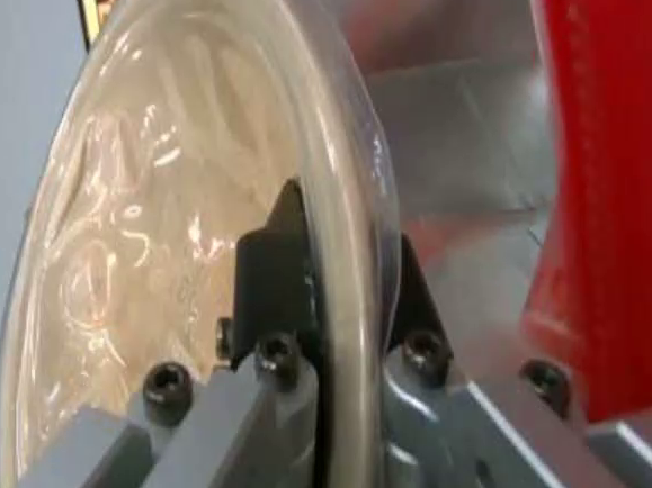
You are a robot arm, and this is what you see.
1. What's the camera depth reading for the spot at pixel <419, 37>? Reply in plain English.
The camera sees the spot at pixel <419, 37> at a depth of 0.390 metres.
2. Need depth of the spot at pixel <41, 216> from the camera. Reply in plain English.
In this image, the depth of the spot at pixel <41, 216> is roughly 0.206 metres.
3. Is the separation between the spot at pixel <487, 91> and the camera under 0.26 metres? Reply YES or NO.
NO
